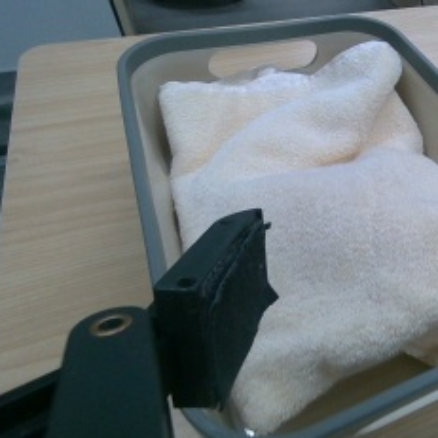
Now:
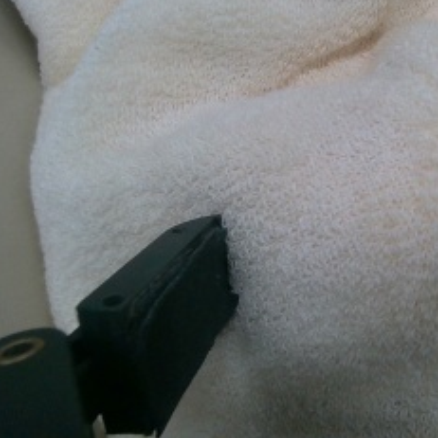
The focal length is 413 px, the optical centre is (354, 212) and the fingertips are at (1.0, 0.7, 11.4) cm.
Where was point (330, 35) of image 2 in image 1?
[333, 150]
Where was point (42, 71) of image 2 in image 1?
[172, 171]
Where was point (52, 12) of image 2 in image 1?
[190, 141]
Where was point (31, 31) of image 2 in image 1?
[172, 151]
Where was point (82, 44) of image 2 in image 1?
[201, 156]
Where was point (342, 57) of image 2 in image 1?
[338, 163]
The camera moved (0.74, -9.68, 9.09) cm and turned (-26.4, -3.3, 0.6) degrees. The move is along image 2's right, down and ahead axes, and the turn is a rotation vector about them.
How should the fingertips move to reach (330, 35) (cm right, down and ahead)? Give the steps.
Same point in image 1: (333, 150)
Lens distortion: small
Without the rotation = (333, 150) rotated by (26.4, 3.3, -0.6) degrees = (353, -76)
Parallax in y = -76 − 35 = -111 px
Pixels from centre = -76 − 212 = -288 px
Depth = (focal length × move down − pixels from centre × move ahead) ÷ parallax = (413 × (-9.68) − (-288) × 9.09) ÷ (-111) = (-3997.84 − (-2617.92)) ÷ (-111) = -1379.92 ÷ (-111) = 12.4 cm
Right of the camera = (x − centre x) × depth ÷ focal length = (330 − 354) × 12.4 ÷ 413 = -0.7 cm
Down from the camera = (y − centre y) × depth ÷ focal length = (35 − 212) × 12.4 ÷ 413 = -5.3 cm
From the fingertips = (right, down, depth) − fingertips = (-0.7, -5.3, 12.4) − (1.0, 0.7, 11.4) = (-1.7, -6.0, 1.0) cm
Between the fingers? no
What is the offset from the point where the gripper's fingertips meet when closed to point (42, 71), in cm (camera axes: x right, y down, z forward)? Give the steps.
Same point in image 1: (172, 171)
Lens distortion: small
Without the rotation = (172, 171) rotated by (26.4, 3.3, -0.6) degrees = (170, -40)
Parallax in x = 170 − 42 = 128 px
Pixels from centre = 170 − 354 = -184 px
Depth = (focal length × move right − pixels from centre × move ahead) ÷ parallax = (413 × 0.74 − (-184) × 9.09) ÷ 128 = (305.62 − (-1672.56)) ÷ 128 = 1978.18 ÷ 128 = 15.5 cm
Right of the camera ≈ -11.9 cm
Down from the camera ≈ -5.4 cm
From the fingertips = (right, down, depth) − fingertips = (-11.9, -5.4, 15.5) − (1.0, 0.7, 11.4) = (-12.9, -6.1, 4.1) cm
Between the fingers? no
